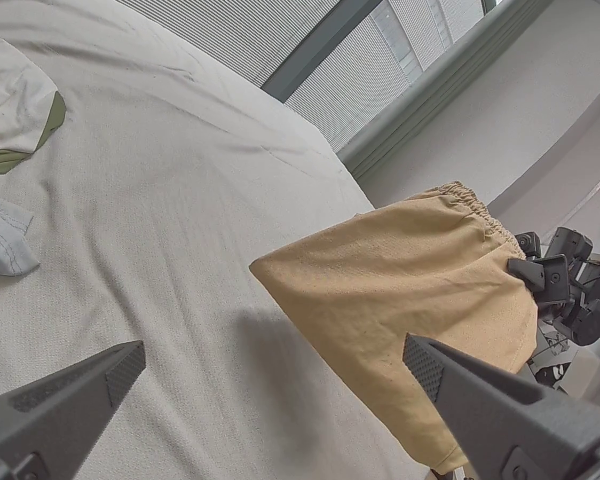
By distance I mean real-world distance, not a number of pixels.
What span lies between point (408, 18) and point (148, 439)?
6.317 ft

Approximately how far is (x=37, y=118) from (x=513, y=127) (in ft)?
7.761

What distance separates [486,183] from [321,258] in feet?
6.568

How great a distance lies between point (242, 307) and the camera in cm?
32.2

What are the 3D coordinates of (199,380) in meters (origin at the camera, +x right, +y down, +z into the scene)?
(-0.087, 0.129, 0.229)

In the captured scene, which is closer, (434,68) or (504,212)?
(434,68)

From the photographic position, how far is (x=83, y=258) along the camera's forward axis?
0.659 ft

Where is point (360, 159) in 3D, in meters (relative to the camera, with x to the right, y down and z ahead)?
(0.442, -0.569, 1.921)

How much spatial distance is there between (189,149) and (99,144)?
0.164m

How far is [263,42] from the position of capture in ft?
3.755

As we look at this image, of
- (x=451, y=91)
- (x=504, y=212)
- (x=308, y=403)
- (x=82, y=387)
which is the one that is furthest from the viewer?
(x=504, y=212)

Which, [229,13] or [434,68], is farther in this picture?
[434,68]

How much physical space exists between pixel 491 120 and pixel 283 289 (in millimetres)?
2193

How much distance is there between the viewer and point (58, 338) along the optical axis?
0.507ft

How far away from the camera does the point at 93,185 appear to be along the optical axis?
0.798 feet

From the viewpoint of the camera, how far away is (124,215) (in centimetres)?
25.8

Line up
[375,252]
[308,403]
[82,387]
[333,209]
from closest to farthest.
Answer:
[82,387]
[375,252]
[308,403]
[333,209]

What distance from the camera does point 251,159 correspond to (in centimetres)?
57.8

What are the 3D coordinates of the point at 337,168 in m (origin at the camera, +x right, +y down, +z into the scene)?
(0.170, -0.315, 1.214)

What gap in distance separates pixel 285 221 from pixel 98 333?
0.384 m

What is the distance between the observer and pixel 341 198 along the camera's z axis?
945 millimetres

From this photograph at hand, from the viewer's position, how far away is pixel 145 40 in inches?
21.61

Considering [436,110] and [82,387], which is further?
[436,110]
